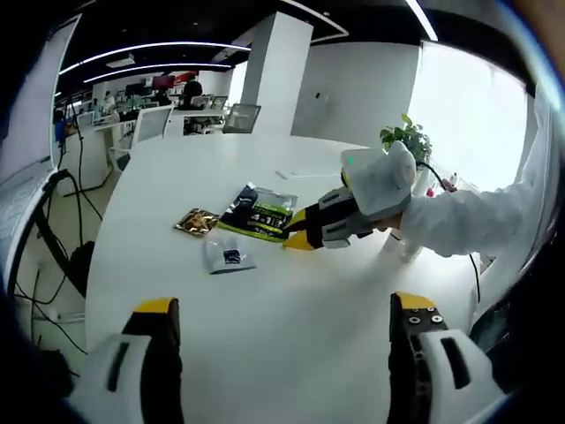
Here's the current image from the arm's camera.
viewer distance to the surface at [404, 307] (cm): 7.6
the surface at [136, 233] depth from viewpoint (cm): 22.4
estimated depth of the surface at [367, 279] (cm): 24.1
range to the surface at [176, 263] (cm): 20.5
